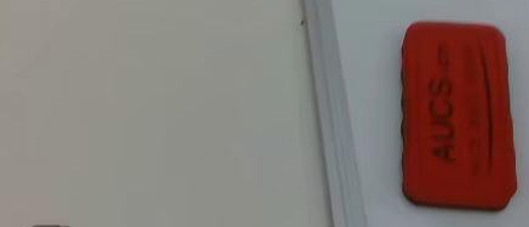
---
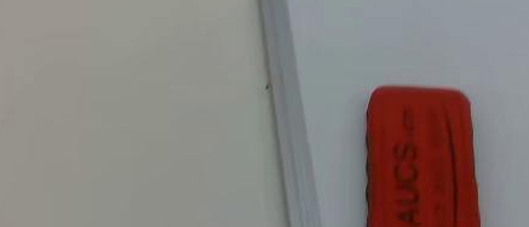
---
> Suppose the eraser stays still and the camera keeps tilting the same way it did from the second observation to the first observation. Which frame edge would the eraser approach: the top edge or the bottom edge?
The top edge
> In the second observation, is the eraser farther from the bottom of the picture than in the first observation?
No
